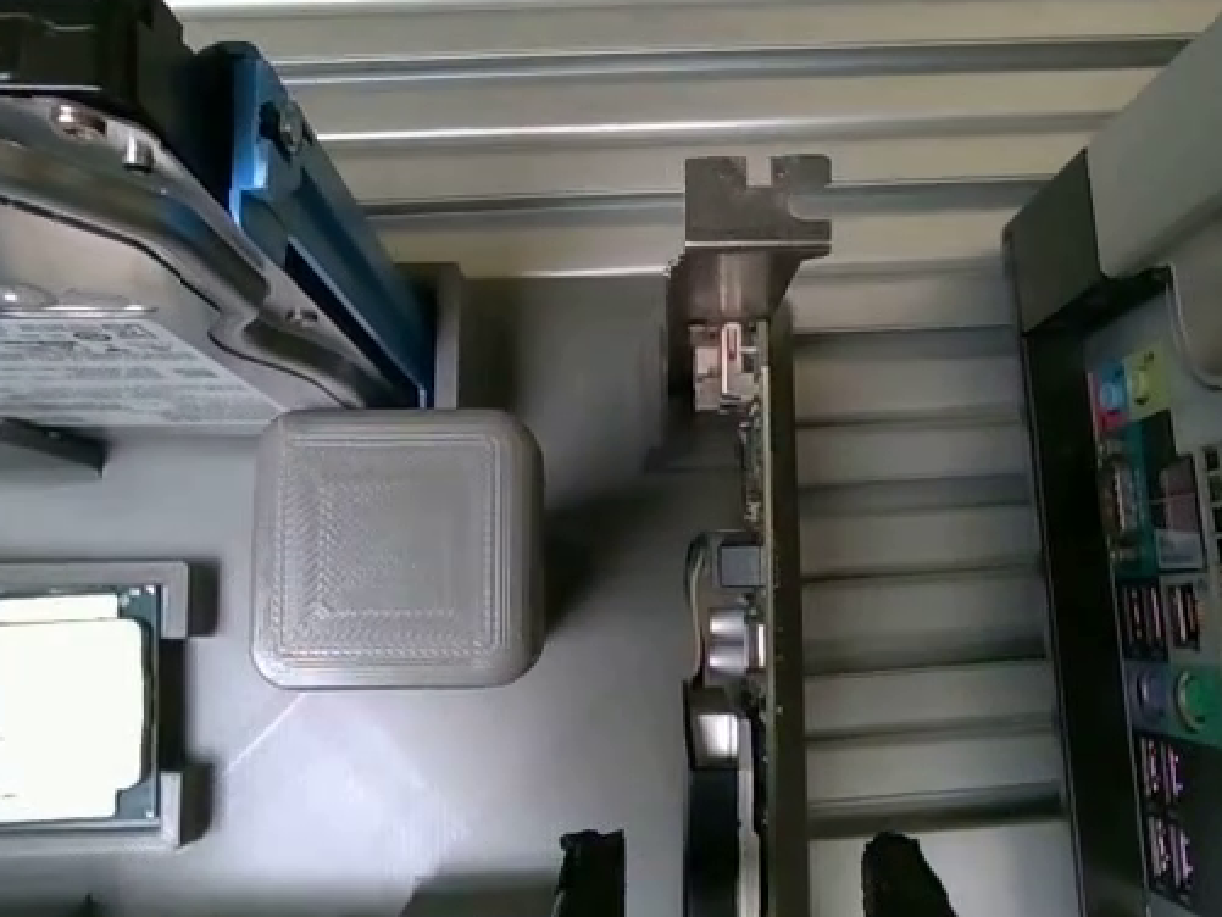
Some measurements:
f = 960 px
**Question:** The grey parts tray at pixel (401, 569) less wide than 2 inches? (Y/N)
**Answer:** Y.

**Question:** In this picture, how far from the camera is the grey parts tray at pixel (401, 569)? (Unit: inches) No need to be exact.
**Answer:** 4 inches.

